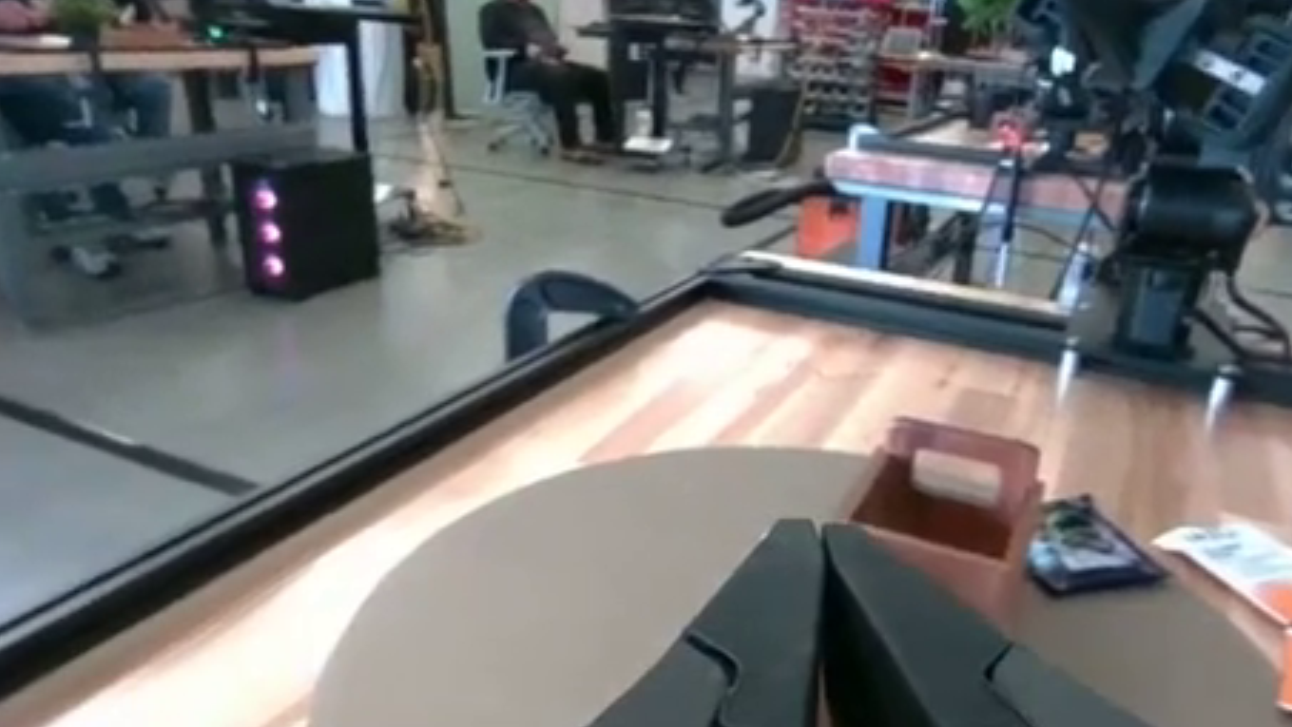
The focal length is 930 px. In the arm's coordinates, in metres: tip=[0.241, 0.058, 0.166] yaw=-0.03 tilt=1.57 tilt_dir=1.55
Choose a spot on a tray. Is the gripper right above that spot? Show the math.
Tray: pixel (948, 486)
Where the gripper would land: below the picture
Offset right in the picture ≈ 0.096 m
Offset up in the picture ≈ 0.317 m
Picture right, in the arm's axes = (cos(yaw), sin(yaw)) = (cos(-0.03), sin(-0.03)) = (1.000, -0.030)
Picture up, in the arm's axes = (-sin(yaw), cos(yaw)) = (0.030, 1.000)
Move = offset right · picture right + offset up · picture up = 0.096 · (1.000, -0.030) + 0.317 · (0.030, 1.000) = (0.106, 0.314) m
Target = tip + move = (0.241, 0.058) + (0.106, 0.314) = (0.347, 0.372) m
Distance to move = √(0.106² + 0.314²) = 0.331 m
Lined up (within 0.02 m)? 0.331 ≥ 0.02, so no
